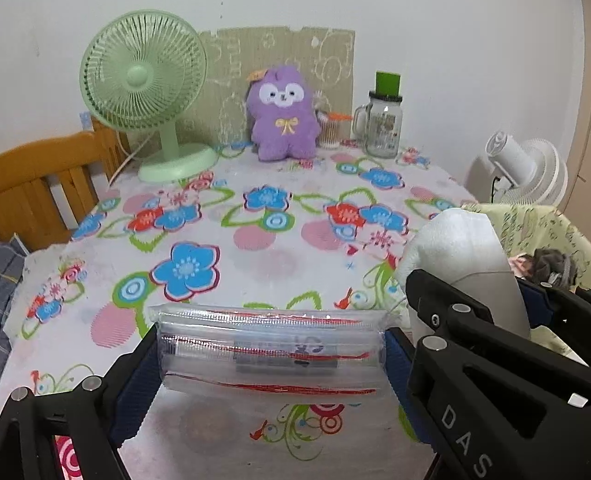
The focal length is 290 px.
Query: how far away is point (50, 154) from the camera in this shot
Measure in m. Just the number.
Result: 0.513
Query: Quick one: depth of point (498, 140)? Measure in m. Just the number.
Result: 0.608
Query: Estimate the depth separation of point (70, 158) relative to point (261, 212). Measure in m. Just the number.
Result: 0.135
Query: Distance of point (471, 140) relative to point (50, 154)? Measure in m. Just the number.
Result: 1.210
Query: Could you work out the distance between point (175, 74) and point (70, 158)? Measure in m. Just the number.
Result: 0.430
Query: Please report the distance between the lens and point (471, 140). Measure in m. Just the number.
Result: 0.729
